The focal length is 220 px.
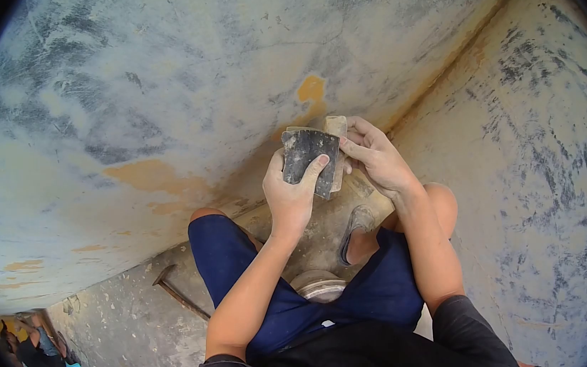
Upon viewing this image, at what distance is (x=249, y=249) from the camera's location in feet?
1.411

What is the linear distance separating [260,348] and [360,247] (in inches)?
18.77

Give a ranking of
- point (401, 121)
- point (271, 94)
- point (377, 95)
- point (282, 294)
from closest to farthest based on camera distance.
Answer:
point (271, 94)
point (377, 95)
point (282, 294)
point (401, 121)

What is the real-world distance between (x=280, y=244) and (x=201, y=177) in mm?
189

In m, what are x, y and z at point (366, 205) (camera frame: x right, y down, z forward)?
(0.312, 0.095, 0.906)

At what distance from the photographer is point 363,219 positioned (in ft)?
2.783

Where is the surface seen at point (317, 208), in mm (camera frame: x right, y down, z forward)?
(100, 103, 921)

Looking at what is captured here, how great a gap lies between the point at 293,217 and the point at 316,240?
25.02 inches

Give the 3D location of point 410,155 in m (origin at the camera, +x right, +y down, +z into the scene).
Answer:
(0.385, -0.096, 0.648)

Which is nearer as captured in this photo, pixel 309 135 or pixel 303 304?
pixel 309 135

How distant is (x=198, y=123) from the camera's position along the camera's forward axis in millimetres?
231

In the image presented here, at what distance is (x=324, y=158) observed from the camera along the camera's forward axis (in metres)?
0.328

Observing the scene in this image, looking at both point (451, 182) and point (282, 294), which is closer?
point (282, 294)

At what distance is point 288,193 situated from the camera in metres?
0.312

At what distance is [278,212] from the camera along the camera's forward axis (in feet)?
1.019

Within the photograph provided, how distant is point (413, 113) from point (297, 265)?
2.390ft

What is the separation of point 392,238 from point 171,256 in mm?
938

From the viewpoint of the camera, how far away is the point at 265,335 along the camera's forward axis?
1.185 feet

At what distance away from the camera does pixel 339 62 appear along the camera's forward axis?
0.770 ft

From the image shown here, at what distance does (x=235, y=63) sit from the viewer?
0.174 m

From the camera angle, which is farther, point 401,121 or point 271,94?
point 401,121

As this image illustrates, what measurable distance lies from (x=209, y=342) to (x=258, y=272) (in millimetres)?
174

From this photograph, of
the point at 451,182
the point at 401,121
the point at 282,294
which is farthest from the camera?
the point at 401,121
